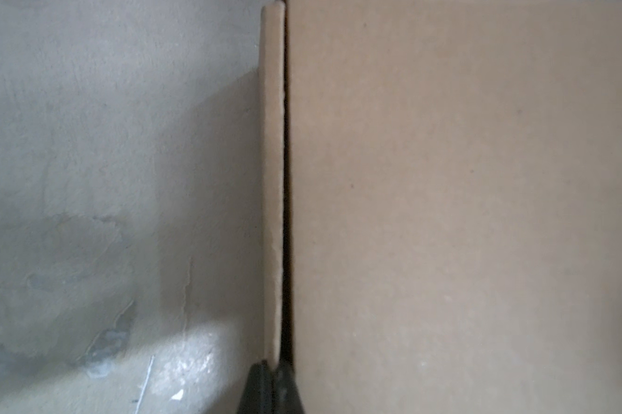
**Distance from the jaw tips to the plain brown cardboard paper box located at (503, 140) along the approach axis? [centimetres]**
Close to 3.2 centimetres.

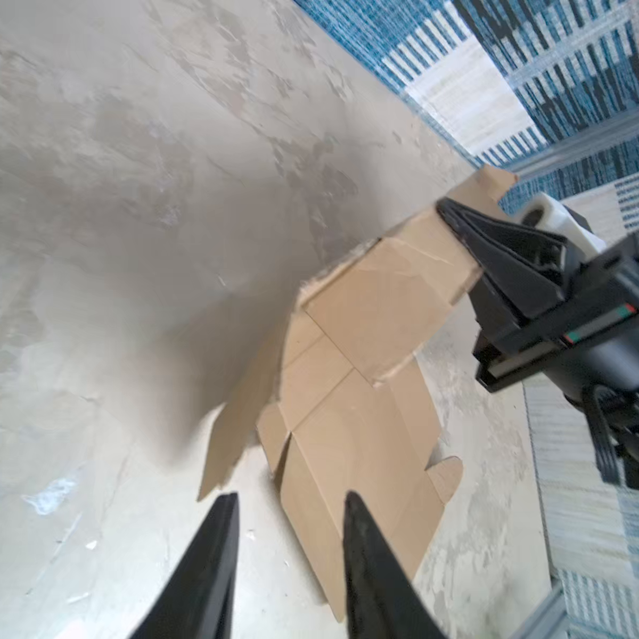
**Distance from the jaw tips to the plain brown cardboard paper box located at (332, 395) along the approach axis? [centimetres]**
Close to 20.3 centimetres.

